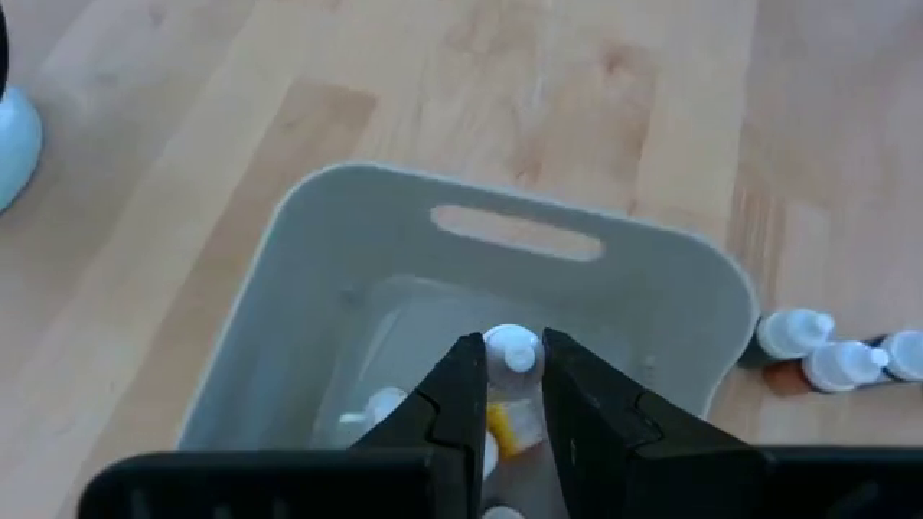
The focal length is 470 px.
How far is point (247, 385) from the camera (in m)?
0.139
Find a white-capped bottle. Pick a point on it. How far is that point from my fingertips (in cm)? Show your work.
Where the fingertips would meet: pixel (508, 347), depth ≈ 11.0 cm
White-capped bottle: pixel (793, 330), depth ≈ 17.0 cm
Forward = object depth − fingertip depth = 17.0 − 11.0 = 6.0 cm
Right of the fingertips ≈ 11.0 cm
Down from the fingertips ≈ 0.5 cm
Total distance = √(forward² + right² + down²) = √(6.0² + 11.0² + 0.5²) = 12.5 cm
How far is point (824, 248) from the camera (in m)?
0.218
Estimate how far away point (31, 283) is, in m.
0.214
